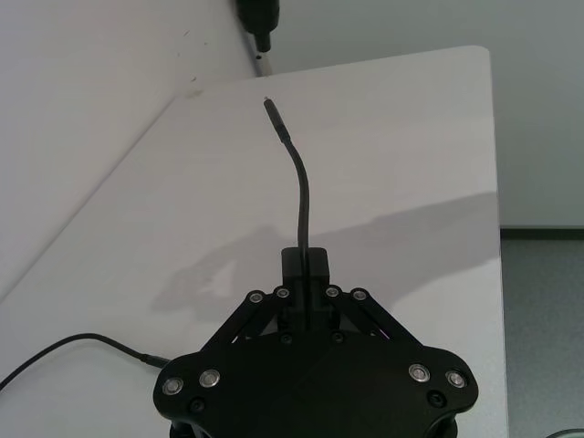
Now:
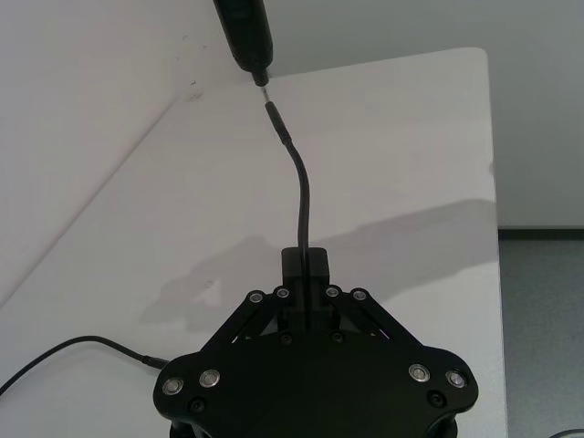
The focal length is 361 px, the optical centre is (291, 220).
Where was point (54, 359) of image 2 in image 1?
[52, 357]
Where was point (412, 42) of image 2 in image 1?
[414, 40]
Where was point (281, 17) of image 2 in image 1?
[282, 14]
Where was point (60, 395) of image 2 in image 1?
[58, 393]
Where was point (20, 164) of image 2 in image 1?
[18, 160]
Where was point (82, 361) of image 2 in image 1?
[80, 359]
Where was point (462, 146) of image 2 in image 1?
[464, 145]
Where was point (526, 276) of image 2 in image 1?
[525, 275]
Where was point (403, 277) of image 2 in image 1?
[404, 277]
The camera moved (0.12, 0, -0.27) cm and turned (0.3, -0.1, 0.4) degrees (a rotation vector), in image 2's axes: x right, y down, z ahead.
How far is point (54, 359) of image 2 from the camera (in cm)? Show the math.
In image 1: (52, 357)
Lens distortion: small
With the camera's turn undone = (52, 357) rotated by (-0.3, 0.1, -0.4) degrees = (53, 361)
Shift in y = 361 - 359 = 2 px, too small to triangulate
Depth by eye ≈ 32.4 cm
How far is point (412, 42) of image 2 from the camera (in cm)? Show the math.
In image 1: (414, 40)
Lens distortion: small
With the camera's turn undone = (414, 40) rotated by (-0.3, 0.1, -0.4) degrees = (413, 41)
Shift in x = 413 - 412 = 1 px, too small to triangulate
Depth by eye ≈ 82.3 cm
